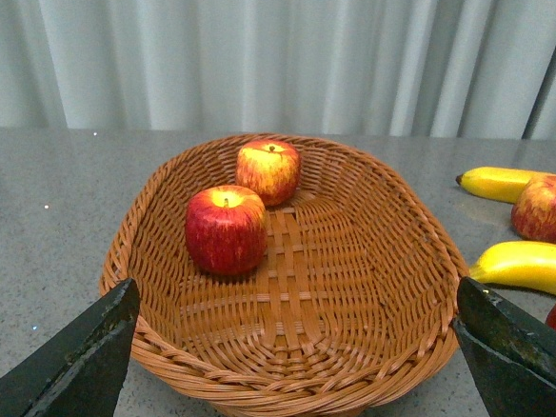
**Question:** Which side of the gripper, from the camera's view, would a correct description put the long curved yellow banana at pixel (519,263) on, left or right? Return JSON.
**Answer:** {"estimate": "right"}

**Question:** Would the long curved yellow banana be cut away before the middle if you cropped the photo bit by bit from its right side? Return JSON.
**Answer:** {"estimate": "yes"}

